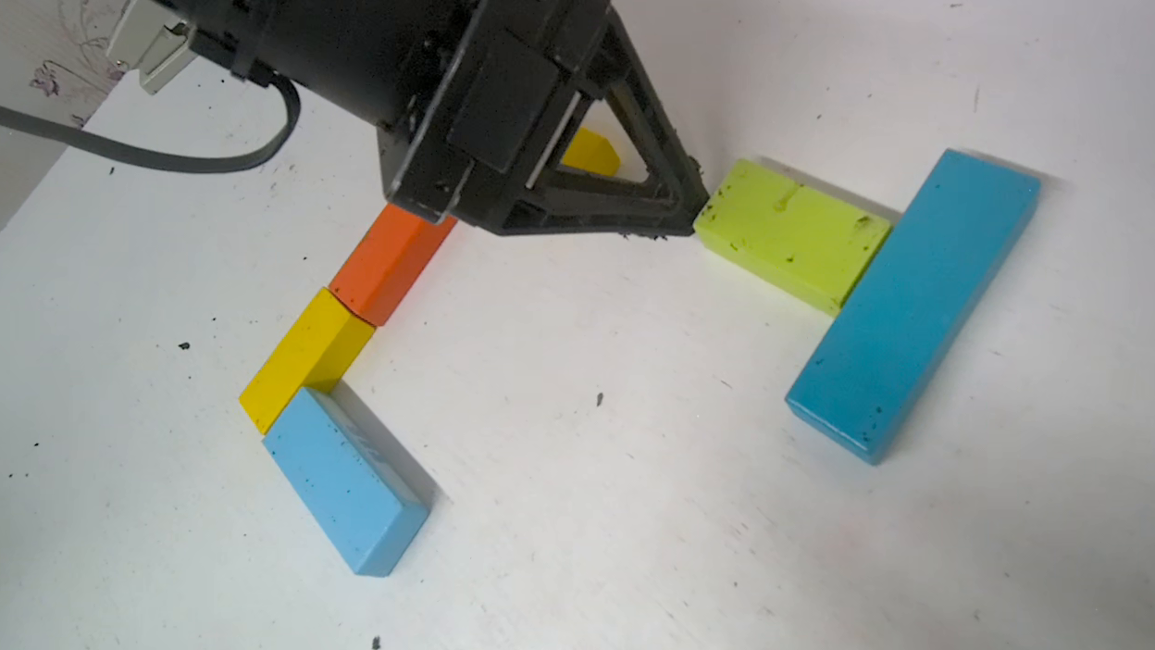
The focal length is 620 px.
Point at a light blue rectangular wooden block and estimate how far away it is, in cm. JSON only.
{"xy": [887, 342], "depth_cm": 17.9}
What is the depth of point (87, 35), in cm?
53.3
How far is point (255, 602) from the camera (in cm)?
25.3
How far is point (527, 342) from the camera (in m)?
0.246
